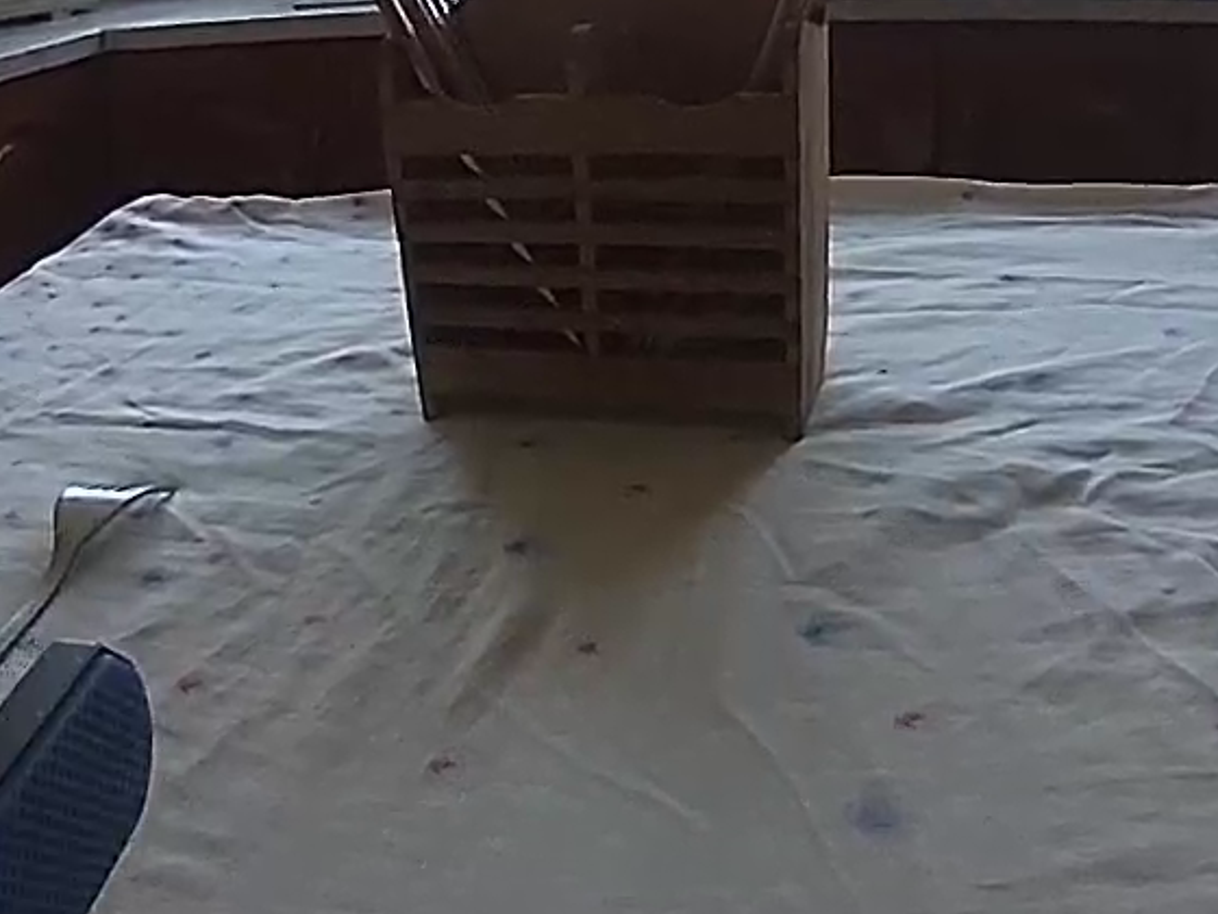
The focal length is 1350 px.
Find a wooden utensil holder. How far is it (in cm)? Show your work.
Location: (627, 257)
Opposite edges: (396, 228), (827, 228)
Span in the image = 827 − 396 = 431 px
Real span ≈ 15.0 cm
Depth = focal length × real span / span in the image = 1350 × 15.0 / 431 = 47.0 cm
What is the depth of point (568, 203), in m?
0.45
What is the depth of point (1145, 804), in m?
0.26
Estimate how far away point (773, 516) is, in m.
0.40
